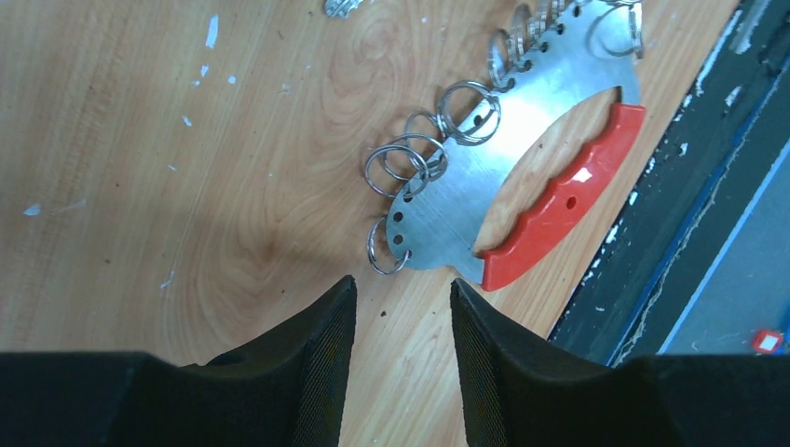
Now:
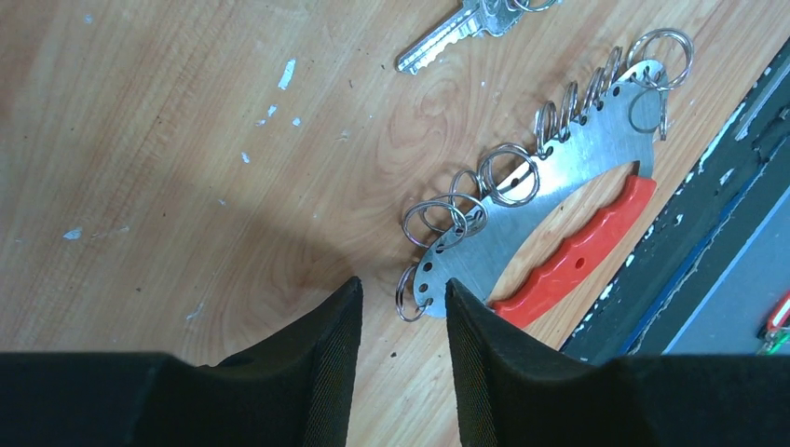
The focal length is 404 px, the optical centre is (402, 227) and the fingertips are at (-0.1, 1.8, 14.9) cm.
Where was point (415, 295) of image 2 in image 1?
[391, 248]
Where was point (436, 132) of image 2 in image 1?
[382, 76]
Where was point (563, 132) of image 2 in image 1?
[522, 62]
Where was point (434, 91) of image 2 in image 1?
[371, 33]
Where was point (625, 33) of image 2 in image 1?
out of view
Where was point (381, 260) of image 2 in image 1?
[349, 215]
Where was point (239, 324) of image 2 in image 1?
[215, 290]
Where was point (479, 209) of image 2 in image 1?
[441, 153]
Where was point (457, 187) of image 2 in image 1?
[414, 130]
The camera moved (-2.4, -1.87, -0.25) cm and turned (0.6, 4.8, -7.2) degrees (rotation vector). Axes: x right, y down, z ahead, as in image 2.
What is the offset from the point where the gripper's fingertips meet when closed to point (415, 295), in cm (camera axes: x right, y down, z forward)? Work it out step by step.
In image 1: (391, 248)
Lens distortion: small
With the camera's turn undone = (391, 248) rotated by (-0.6, -4.8, 7.2) degrees = (354, 249)
Disparity in x = 354 - 415 = -61 px
Pixels from centre = 354 - 402 = -48 px
Depth = (focal length × move right - pixels from centre × move ahead) / disparity = (404 × (-2.4) - (-48) × (-0.25)) / (-61) = (-969.6 - 12) / (-61) = -981.6 / (-61) = 16.1 cm
Right of the camera = (x - centre x) × depth / focal length = (415 - 402) × 16.1 / 404 = 0.5 cm
Down from the camera = (y - centre y) × depth / focal length = (295 - 227) × 16.1 / 404 = 2.7 cm
Offset = (right, down, depth) - fingertips = (0.5, 2.7, 16.1) - (-0.1, 1.8, 14.9) = (0.6, 0.9, 1.2) cm
Is that point where the fingertips would close? maybe
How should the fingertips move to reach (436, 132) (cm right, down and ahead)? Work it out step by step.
In image 1: (382, 76)
Lens distortion: small
With the camera's turn undone = (382, 76) rotated by (-0.6, -4.8, 7.2) degrees = (367, 77)
Disparity in x = 367 - 436 = -69 px
Pixels from centre = 367 - 402 = -35 px
Depth = (focal length × move right - pixels from centre × move ahead) / disparity = (404 × (-2.4) - (-35) × (-0.25)) / (-69) = (-969.6 - 8.75) / (-69) = -978.35 / (-69) = 14.2 cm
Right of the camera = (x - centre x) × depth / focal length = (436 - 402) × 14.2 / 404 = 1.2 cm
Down from the camera = (y - centre y) × depth / focal length = (132 - 227) × 14.2 / 404 = -3.3 cm
Offset = (right, down, depth) - fingertips = (1.2, -3.3, 14.2) - (-0.1, 1.8, 14.9) = (1.3, -5.1, -0.7) cm
Is that point where the fingertips would close? no
